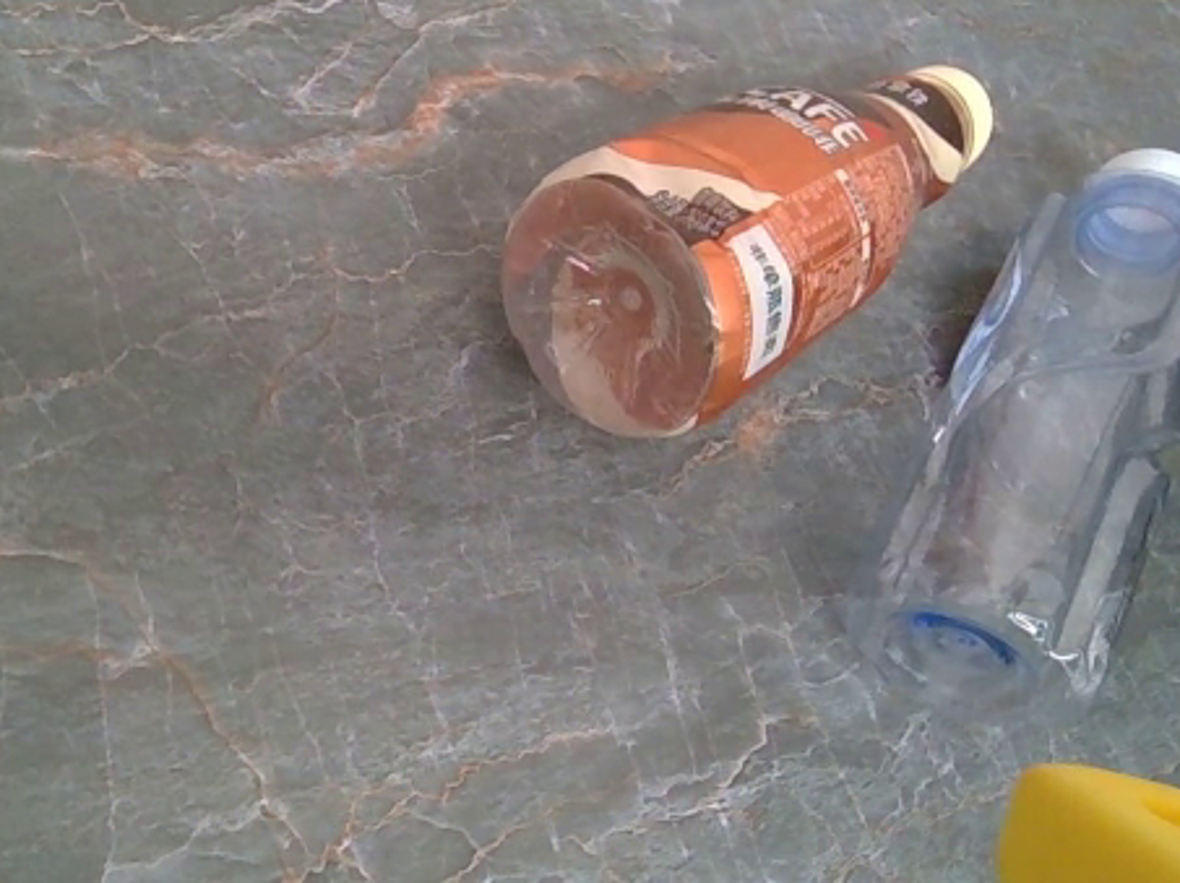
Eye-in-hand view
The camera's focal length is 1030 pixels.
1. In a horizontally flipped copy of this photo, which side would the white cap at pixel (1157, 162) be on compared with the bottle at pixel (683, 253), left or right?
left
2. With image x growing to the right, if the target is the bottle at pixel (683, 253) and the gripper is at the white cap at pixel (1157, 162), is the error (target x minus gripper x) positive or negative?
negative
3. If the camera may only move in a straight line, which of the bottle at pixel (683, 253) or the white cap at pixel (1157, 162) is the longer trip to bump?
the white cap
